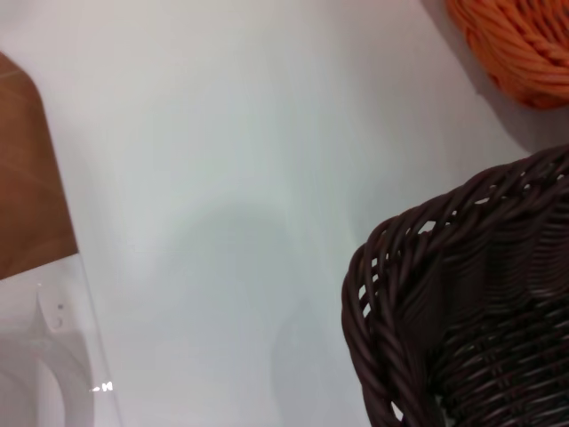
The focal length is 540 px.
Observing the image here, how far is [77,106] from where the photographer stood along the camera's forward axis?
0.292 m

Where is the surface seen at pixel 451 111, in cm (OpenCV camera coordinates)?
(8.2, -5.3, 27.8)

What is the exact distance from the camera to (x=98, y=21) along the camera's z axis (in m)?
0.303

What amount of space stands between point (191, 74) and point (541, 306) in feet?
0.681

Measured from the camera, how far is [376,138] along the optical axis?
0.909 ft

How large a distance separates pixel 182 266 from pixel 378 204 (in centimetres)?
10.3

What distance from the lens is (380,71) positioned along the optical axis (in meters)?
0.285

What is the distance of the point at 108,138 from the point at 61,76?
46 mm

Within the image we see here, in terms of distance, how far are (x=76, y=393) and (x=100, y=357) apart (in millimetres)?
20

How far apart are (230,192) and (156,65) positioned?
0.274ft

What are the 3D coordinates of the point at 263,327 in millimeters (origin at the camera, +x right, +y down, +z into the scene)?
(-13, 55, 260)

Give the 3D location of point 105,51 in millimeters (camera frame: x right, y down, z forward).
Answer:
(-102, -90, 298)

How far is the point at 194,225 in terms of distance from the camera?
273 mm

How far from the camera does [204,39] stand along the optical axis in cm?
29.6

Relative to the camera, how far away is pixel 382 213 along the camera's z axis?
26.8cm

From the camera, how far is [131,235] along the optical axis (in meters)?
0.274

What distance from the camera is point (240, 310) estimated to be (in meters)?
0.262

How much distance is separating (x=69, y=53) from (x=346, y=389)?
0.754 ft
